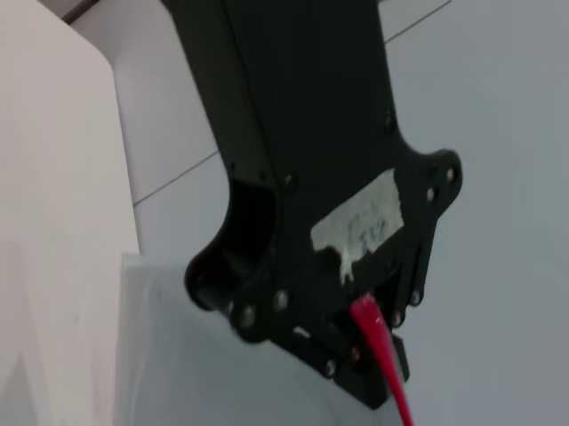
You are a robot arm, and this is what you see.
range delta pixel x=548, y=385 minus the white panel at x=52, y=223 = -5 inches
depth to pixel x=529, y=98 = 15 inches
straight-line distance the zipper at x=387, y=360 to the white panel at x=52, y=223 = 14 inches
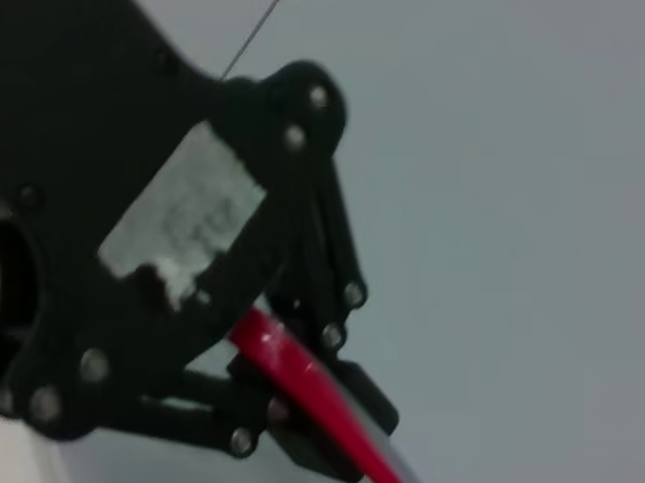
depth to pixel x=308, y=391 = 7 inches
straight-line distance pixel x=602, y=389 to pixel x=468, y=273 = 3 inches
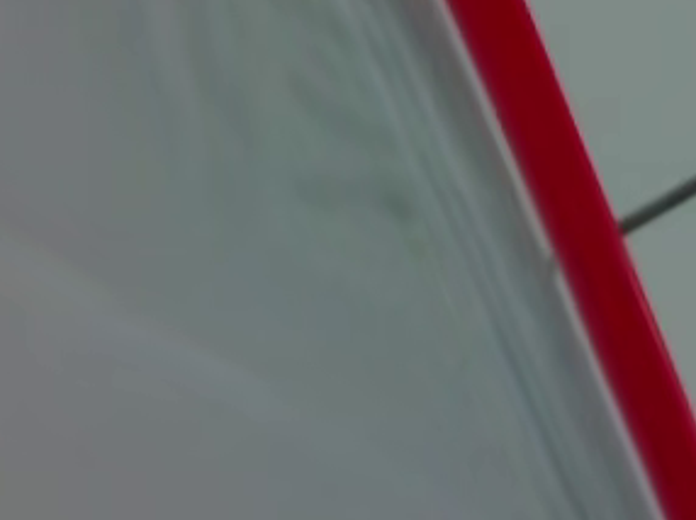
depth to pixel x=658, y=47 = 12 inches
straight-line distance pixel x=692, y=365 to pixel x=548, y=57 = 3 inches
